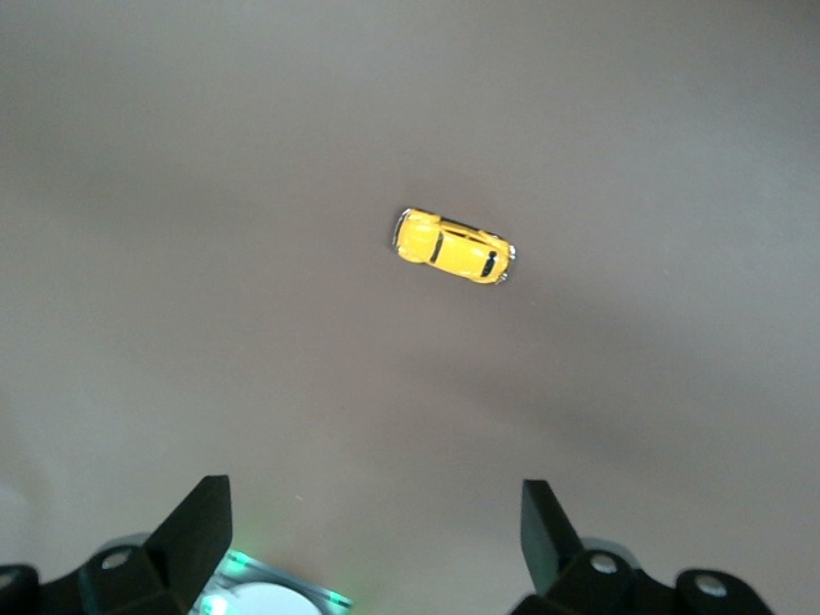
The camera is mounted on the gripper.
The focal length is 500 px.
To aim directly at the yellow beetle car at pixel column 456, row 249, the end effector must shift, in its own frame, up.
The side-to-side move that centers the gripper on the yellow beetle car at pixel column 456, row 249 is 5.2cm right.
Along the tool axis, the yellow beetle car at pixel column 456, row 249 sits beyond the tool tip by 28.8cm.
